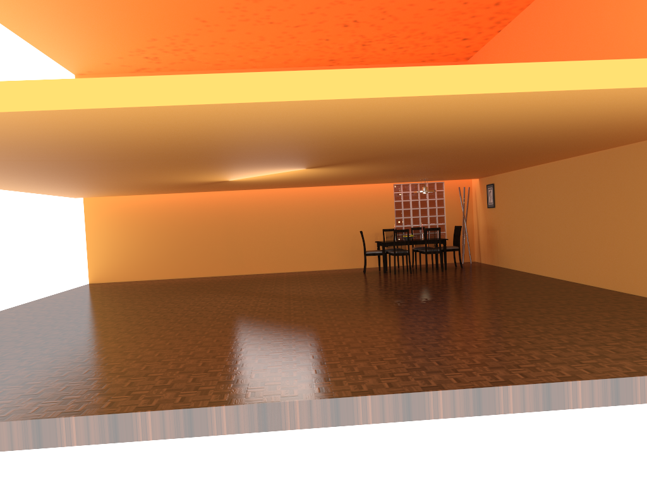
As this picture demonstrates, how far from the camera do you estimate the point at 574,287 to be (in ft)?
23.9

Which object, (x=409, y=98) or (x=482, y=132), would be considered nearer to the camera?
(x=409, y=98)

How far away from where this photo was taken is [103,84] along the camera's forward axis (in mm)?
3097

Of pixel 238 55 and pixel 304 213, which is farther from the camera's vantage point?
pixel 304 213

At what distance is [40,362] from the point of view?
14.9 feet

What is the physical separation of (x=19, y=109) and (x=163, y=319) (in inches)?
145

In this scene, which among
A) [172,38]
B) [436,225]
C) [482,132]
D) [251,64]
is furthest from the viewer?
[436,225]

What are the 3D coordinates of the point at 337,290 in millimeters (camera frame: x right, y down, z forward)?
(200, 701, 8234)

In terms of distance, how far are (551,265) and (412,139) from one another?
4.43 meters

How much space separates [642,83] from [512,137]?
6.49 ft

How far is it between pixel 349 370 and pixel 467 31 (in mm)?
7828

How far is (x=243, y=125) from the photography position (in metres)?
3.89

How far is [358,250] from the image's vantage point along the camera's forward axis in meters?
11.7

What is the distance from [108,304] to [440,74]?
6270mm

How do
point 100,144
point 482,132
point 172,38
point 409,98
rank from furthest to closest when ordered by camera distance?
point 172,38, point 482,132, point 100,144, point 409,98

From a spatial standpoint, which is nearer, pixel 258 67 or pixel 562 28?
pixel 562 28

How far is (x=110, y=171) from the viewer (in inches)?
251

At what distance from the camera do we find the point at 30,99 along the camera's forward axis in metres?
3.08

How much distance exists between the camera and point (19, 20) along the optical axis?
8.22m

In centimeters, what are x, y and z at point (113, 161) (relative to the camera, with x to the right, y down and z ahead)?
(-207, -79, 552)

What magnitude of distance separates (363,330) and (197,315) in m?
2.31

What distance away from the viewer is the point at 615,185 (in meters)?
6.66

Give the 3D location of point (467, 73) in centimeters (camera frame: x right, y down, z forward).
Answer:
(83, -97, 322)
